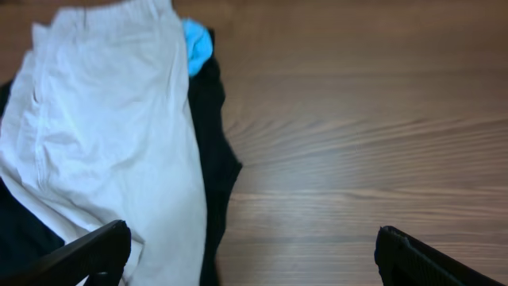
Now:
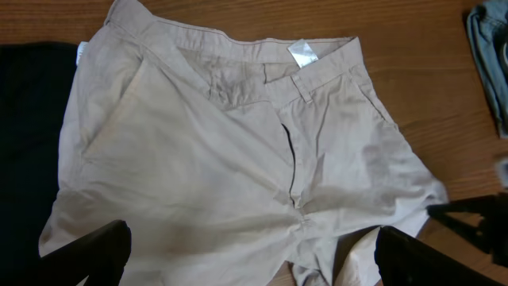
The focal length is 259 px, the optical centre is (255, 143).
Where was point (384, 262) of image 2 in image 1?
on the gripper
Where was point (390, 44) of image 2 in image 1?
[478, 45]
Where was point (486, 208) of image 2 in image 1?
out of view
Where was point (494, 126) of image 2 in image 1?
out of view
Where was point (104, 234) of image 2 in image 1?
on the gripper
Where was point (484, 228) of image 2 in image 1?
out of view
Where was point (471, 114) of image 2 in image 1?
out of view
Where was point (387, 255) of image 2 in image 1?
on the gripper
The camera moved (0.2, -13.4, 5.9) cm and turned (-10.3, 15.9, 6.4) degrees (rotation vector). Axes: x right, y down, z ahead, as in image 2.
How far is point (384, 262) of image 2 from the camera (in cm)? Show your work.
Same point in image 1: it moves with the camera, so can't triangulate
Estimated depth ≈ 9.0 cm
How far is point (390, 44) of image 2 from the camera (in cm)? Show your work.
Same point in image 1: (478, 45)
Lens distortion: small
Corrected for the turn = (478, 45) rotated by (10.3, -15.9, -6.4) degrees = (375, -9)
Shift in y = -9 - 44 = -53 px
Pixels from centre = -9 - 143 = -152 px
Depth = (focal length × move down - pixels from centre × move ahead) / shift = (259 × (-13.4) - (-152) × 5.9) / (-53) = (-3470.6 - (-896.8)) / (-53) = -2573.8 / (-53) = 48.6 cm
